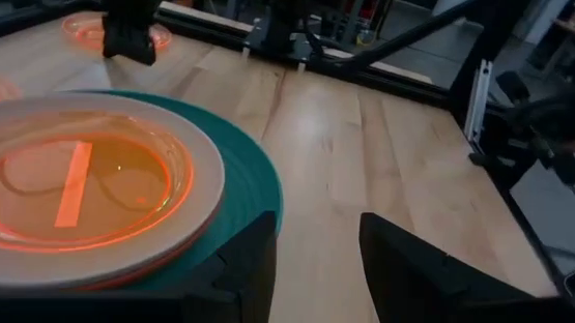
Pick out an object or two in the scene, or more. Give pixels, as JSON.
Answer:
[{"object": "small orange plate", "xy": [74, 185]}]

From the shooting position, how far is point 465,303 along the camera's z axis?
53 mm

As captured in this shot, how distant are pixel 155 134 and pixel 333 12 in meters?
3.20

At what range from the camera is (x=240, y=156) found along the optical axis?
0.32 m

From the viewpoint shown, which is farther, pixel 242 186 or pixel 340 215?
pixel 340 215

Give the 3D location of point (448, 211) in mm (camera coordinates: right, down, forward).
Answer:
(192, 60, 393)

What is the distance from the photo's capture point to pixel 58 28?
1.773 ft

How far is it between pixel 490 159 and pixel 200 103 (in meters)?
0.45

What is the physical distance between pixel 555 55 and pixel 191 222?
497.6 cm

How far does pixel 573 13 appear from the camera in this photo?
372.9cm

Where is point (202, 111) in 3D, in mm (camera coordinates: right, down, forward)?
(-87, -52, 349)

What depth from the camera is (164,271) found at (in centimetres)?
21.9

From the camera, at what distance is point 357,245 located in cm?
31.1

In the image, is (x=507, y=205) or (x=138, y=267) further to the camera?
(x=507, y=205)

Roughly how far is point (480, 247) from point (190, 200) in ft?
1.01

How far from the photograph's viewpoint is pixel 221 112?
452mm

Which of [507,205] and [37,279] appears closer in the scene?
[37,279]

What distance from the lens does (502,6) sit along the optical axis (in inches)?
21.94
